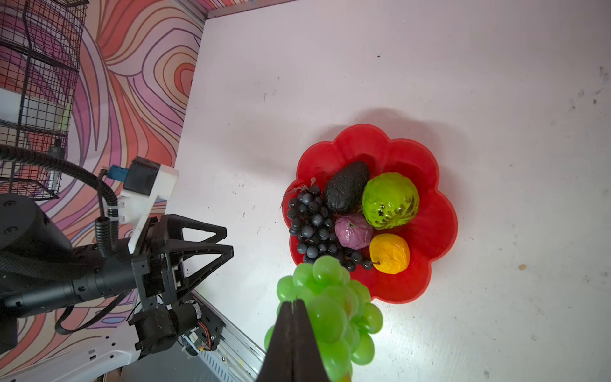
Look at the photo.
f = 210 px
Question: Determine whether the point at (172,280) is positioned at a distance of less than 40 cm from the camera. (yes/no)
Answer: yes

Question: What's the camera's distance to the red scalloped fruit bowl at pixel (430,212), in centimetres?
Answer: 29.3 cm

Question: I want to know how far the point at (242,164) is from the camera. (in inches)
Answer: 20.5 in

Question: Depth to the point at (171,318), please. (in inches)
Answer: 19.5 in

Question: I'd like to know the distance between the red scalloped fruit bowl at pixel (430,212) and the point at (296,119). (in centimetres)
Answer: 29.5 cm

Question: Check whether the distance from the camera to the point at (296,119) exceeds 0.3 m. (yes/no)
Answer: yes

